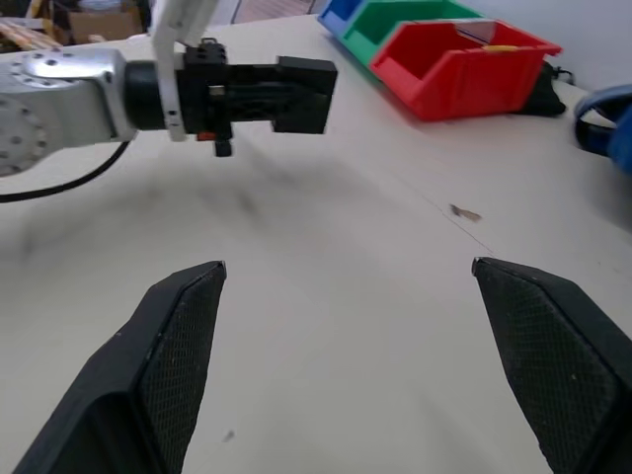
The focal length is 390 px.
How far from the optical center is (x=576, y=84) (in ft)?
2.251

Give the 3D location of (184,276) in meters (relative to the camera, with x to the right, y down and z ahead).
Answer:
(-0.028, 0.009, 0.086)

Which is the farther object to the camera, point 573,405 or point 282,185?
point 282,185

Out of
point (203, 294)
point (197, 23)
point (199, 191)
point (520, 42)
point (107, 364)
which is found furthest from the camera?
point (520, 42)

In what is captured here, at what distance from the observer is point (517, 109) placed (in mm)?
486

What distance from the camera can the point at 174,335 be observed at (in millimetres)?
68

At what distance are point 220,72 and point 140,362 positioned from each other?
0.237m

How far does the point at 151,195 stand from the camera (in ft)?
1.023

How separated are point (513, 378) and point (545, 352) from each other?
0.015m

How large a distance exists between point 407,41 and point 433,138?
5.92 inches

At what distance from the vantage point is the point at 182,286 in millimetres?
79

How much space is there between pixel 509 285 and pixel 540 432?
29 mm

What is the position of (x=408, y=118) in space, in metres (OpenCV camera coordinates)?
(0.114, -0.138, 0.460)

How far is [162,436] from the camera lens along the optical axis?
6.3cm

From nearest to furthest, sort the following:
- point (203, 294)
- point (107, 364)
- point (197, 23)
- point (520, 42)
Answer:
point (107, 364) < point (203, 294) < point (197, 23) < point (520, 42)

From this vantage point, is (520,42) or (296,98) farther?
(520,42)

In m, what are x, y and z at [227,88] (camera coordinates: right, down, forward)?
(-0.057, -0.099, 0.263)

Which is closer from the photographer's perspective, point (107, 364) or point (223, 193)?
point (107, 364)

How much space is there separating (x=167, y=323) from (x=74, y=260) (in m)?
0.239

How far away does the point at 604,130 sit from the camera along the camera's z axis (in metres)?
0.443

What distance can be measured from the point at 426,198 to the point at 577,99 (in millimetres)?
388

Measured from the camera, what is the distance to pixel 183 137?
28.1 cm

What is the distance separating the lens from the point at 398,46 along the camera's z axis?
1.599ft
